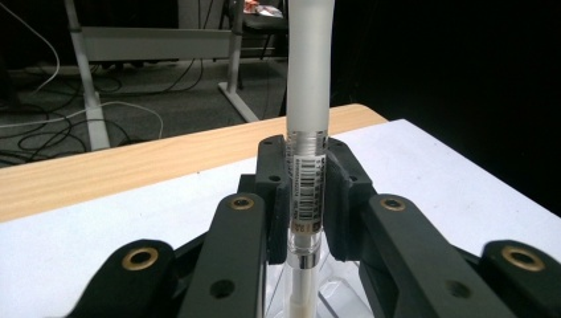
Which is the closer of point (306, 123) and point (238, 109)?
point (306, 123)

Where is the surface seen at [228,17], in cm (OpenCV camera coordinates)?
(-33.1, -89.0, 180.4)

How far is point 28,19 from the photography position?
135.7 cm

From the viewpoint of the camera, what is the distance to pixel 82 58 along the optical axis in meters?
1.238

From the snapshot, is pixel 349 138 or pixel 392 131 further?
pixel 392 131

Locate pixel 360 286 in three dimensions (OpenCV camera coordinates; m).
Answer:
(0.070, 0.112, 0.252)

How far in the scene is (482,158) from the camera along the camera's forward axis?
2.320ft

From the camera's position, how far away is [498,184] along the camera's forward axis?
1.374 ft

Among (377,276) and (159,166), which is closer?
(377,276)

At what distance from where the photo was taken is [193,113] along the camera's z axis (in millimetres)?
1587

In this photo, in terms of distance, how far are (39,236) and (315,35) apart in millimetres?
276

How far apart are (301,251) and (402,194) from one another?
29.5cm

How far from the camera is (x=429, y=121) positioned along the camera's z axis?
0.818 meters

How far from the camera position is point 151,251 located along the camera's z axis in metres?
0.062

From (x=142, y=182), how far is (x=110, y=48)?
1.370 metres

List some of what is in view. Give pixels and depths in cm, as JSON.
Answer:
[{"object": "pen", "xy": [307, 100], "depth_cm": 9.2}]

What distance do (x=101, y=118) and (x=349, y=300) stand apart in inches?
57.32

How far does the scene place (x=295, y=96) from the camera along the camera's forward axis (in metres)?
0.093
